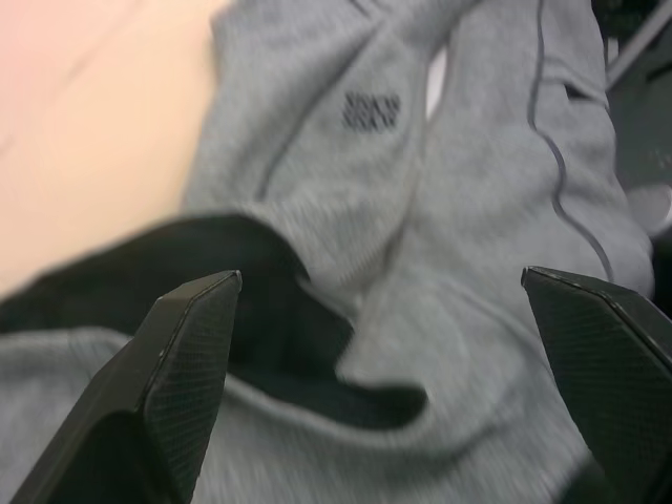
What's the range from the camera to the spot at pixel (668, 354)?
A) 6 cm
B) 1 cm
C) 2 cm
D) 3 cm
A
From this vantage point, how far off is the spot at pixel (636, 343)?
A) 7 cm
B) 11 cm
A
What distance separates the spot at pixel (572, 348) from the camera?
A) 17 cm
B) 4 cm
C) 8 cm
C
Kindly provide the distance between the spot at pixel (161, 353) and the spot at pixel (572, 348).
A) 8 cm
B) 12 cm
A
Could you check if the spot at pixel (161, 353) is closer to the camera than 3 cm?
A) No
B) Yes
A
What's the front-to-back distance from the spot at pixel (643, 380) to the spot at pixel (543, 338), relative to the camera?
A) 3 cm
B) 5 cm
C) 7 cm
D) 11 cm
A
